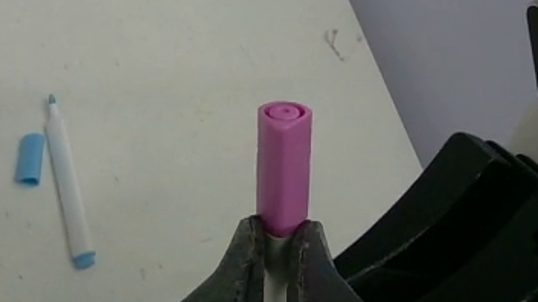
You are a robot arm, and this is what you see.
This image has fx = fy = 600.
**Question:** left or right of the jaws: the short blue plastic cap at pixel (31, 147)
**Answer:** left

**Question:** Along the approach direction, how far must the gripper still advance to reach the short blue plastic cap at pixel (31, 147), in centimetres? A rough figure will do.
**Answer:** 15 centimetres

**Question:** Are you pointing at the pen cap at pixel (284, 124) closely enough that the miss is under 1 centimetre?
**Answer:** no

